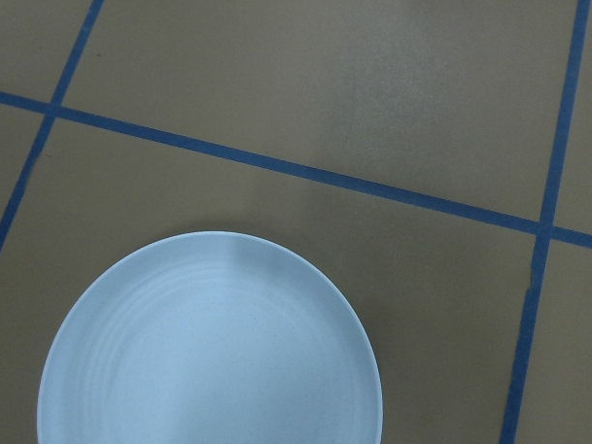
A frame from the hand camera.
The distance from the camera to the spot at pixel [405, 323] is 33 cm.
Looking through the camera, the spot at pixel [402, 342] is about 32 cm away.
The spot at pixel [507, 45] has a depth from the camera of 37 cm.
